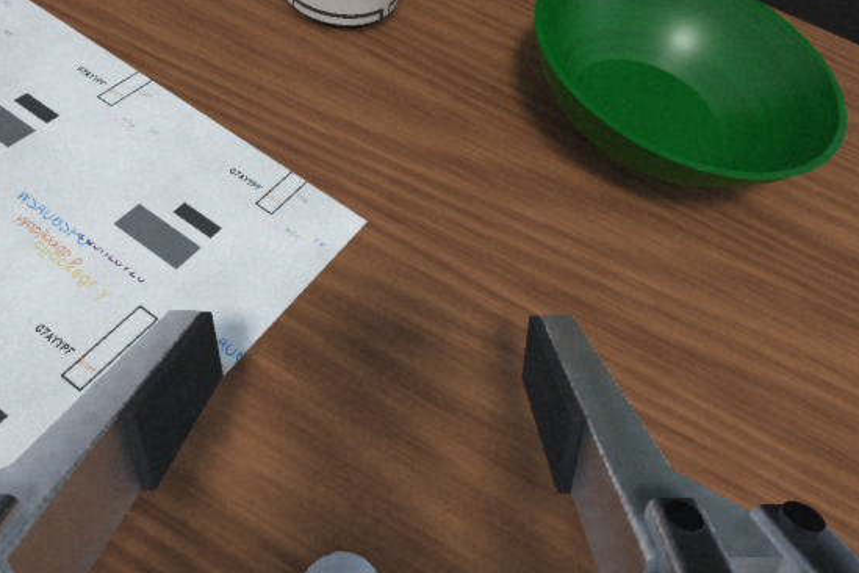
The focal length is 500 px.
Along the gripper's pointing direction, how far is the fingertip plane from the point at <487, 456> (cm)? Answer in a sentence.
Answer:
To be level with the point at <487, 456>, the gripper must still advance 0.8 cm.
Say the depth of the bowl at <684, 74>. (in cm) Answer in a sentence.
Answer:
In this image, the depth of the bowl is roughly 23.7 cm.
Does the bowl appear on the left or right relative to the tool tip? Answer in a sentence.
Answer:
For alignment with the bowl, the direction of travel is right.
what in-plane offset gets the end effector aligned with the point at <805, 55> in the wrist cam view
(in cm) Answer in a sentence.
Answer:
Centering the claw on the point at <805, 55> means moving it 17.5 cm to the right and 6.0 cm up.
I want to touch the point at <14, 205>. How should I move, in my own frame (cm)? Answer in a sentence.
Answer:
Your fingertips get to the point at <14, 205> if you move the hand 11.6 cm to the left, 1.9 cm up and 5.2 cm forward.
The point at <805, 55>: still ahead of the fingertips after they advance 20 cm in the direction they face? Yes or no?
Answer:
no
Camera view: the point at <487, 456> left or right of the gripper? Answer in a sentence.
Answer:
The lateral correction needed for the point at <487, 456> is to the right.
